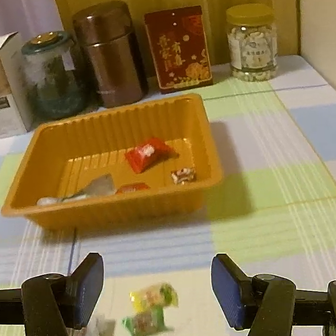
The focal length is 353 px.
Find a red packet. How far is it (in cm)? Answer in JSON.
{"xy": [148, 152], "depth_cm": 50.6}
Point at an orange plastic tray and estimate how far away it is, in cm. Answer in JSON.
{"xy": [111, 215], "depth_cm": 42.6}
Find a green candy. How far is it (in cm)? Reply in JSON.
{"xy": [146, 323], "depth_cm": 31.7}
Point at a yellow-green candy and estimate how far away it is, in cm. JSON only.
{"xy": [154, 295], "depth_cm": 34.1}
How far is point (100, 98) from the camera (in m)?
0.680
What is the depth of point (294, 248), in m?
0.362
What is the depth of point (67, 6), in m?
0.640
